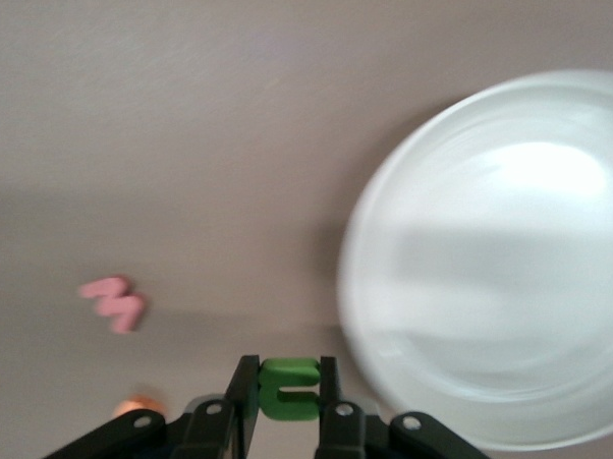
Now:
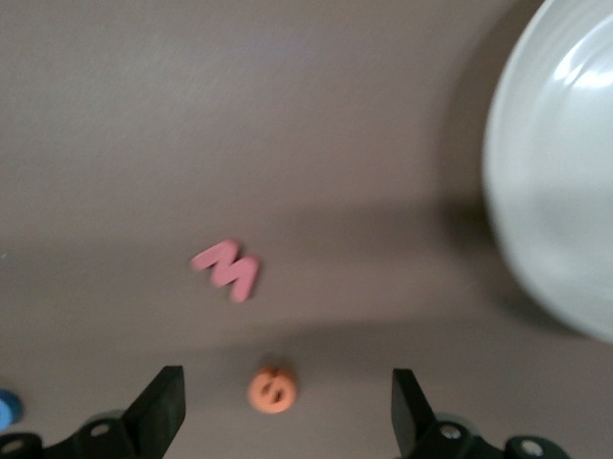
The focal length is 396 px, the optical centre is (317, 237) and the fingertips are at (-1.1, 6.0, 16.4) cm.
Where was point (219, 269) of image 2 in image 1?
[105, 301]
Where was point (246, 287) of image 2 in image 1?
[130, 321]
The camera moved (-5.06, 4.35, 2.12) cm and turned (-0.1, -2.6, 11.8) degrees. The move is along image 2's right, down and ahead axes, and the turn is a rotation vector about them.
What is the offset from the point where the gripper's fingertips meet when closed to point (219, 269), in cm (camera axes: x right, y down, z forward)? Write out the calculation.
Same point in image 1: (105, 301)
Lens distortion: small
With the camera's turn undone = (105, 301) rotated by (0.1, 2.6, -11.8) degrees = (144, 338)
Shift in x = 144 - 219 = -75 px
Pixels from centre = 144 - 317 = -173 px
Depth = (focal length · move right - pixels from centre · move ahead) / shift = (396 · (-5.06) - (-173) · 2.12) / (-75) = (-2003.76 - (-366.76)) / (-75) = -1637 / (-75) = 21.8 cm
Right of the camera = (x - centre x) · depth / focal length = (219 - 317) · 21.8 / 396 = -5.4 cm
Down from the camera = (y - centre y) · depth / focal length = (269 - 237) · 21.8 / 396 = 1.8 cm
From the fingertips = (right, down, depth) - fingertips = (-5.4, 1.8, 21.8) - (-1.1, 6.0, 16.4) = (-4.3, -4.2, 5.4) cm
Between the fingers? no
